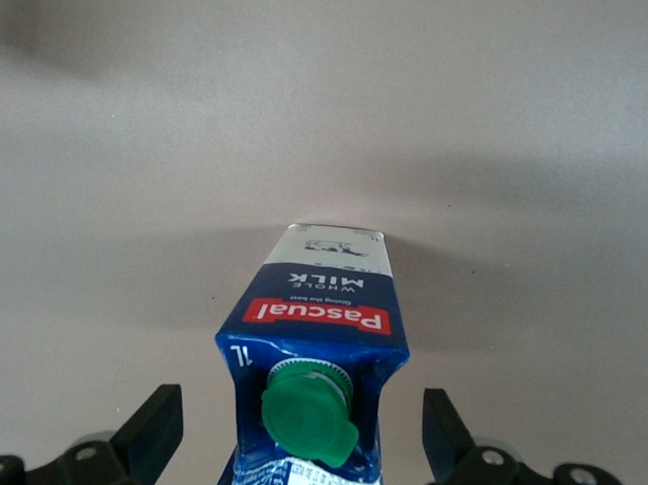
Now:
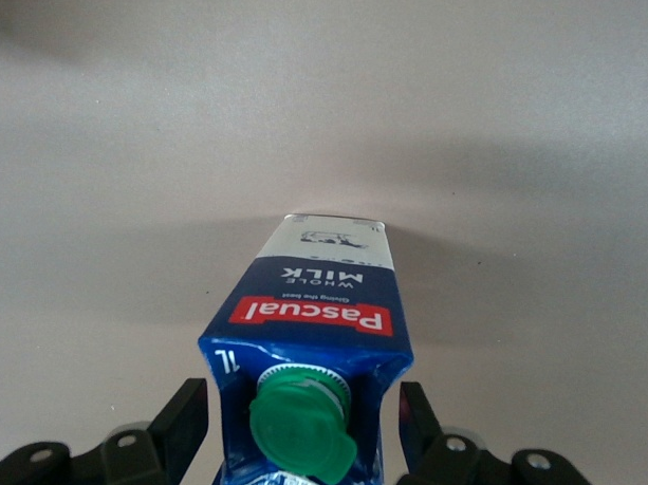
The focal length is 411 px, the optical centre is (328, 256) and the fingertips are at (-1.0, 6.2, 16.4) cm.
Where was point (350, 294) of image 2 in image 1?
[352, 297]
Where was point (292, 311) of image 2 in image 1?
[299, 311]
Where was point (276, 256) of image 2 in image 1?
[283, 262]
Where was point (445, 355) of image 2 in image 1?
[440, 359]
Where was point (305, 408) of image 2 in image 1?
[312, 397]
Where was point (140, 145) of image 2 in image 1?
[152, 157]
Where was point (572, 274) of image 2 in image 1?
[562, 283]
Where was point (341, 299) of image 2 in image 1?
[344, 302]
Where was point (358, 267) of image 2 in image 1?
[359, 274]
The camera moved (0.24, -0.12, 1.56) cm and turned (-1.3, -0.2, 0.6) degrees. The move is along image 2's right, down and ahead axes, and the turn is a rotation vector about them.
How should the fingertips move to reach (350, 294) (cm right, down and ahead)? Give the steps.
In image 1: (352, 297)
Lens distortion: small
Corrected for the turn = (352, 297) rotated by (1.3, 0.2, -0.6) degrees = (354, 287)
Shift in y = 287 - 294 = -7 px, too small to triangulate
Depth: about 16.6 cm
Right of the camera = (x - centre x) * depth / focal length = (350 - 328) * 16.6 / 411 = 0.9 cm
Down from the camera = (y - centre y) * depth / focal length = (294 - 256) * 16.6 / 411 = 1.5 cm
Offset = (right, down, depth) - fingertips = (0.9, 1.5, 16.6) - (-1.0, 6.2, 16.4) = (1.9, -4.7, 0.2) cm
Between the fingers? no
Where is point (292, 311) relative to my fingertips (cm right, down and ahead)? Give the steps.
In image 1: (299, 311)
Lens distortion: small
Corrected for the turn = (299, 311) rotated by (1.3, 0.2, -0.6) degrees = (301, 302)
Shift in x = 301 - 292 = 9 px, too small to triangulate
Depth: about 14.9 cm
Right of the camera = (x - centre x) * depth / focal length = (292 - 328) * 14.9 / 411 = -1.3 cm
Down from the camera = (y - centre y) * depth / focal length = (311 - 256) * 14.9 / 411 = 2.0 cm
Offset = (right, down, depth) - fingertips = (-1.3, 2.0, 14.9) - (-1.0, 6.2, 16.4) = (-0.3, -4.2, -1.5) cm
Between the fingers? no
